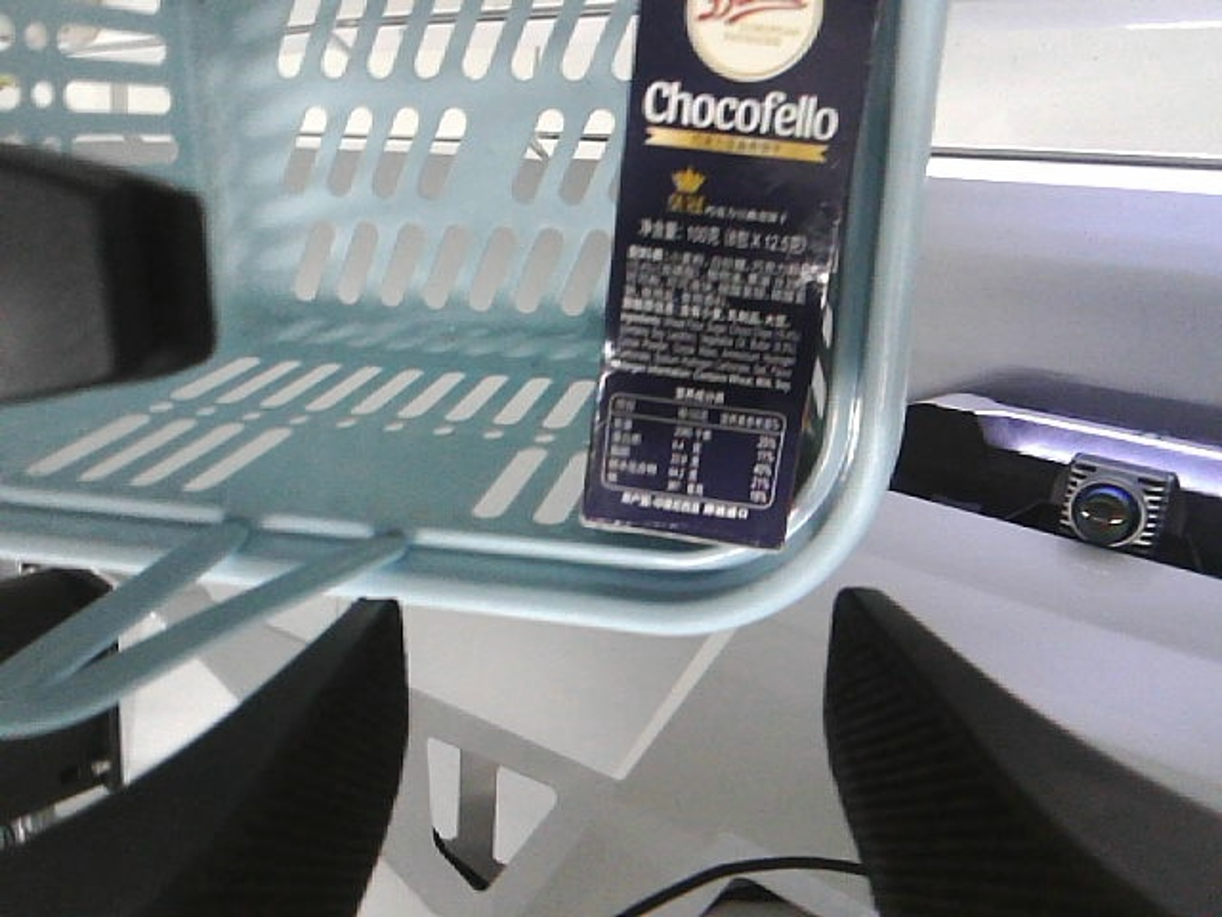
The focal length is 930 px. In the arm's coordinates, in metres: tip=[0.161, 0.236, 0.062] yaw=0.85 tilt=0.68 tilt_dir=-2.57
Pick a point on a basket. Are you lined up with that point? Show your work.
Basket: at (384, 325)
Going straight down, the gripper lands at: (872, 516)
Error right in the image: about -0.218 m
Error up in the image: about 0.020 m
Image right, in the arm's axes = (cos(yaw), sin(yaw)) = (cos(0.85), sin(0.85)) = (0.660, 0.751)
Image up, in the arm's axes = (-sin(yaw), cos(yaw)) = (-0.751, 0.660)
Move = error right * image right + error up * image up = -0.218 * (0.660, 0.751) + 0.020 * (-0.751, 0.660) = (-0.159, -0.151) m
Target = tip + move = (0.161, 0.236) + (-0.159, -0.151) = (0.002, 0.085) m
Length of the move = sqrt((-0.159)^2 + (-0.151)^2) = 0.219 m
Lined up (within 0.02 m)? 0.219 >= 0.02, so no
